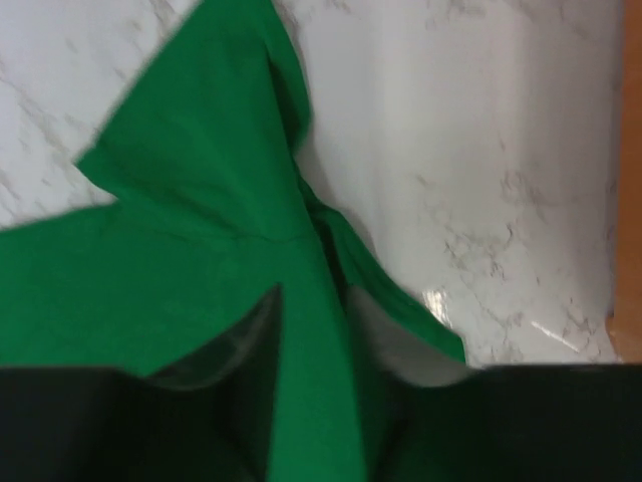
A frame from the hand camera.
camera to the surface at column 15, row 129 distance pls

10.9 inches

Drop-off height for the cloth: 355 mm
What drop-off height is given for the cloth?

355 mm

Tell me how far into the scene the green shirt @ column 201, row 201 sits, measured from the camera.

9.6 inches

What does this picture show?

A piece of green fabric lies partly folded on a white and grey marbled surface, with dark gripper fingers in front of it and something orange-brown at the right edge.

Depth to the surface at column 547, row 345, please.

9.0 inches

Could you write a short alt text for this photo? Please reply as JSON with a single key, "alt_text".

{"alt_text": "Green fabric lying on a pale marbled surface, with dark gripper fingers at the bottom and an orange-brown edge at the right"}

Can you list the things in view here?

Green fabric, marbled surface, dark gripper fingers, orange-brown object

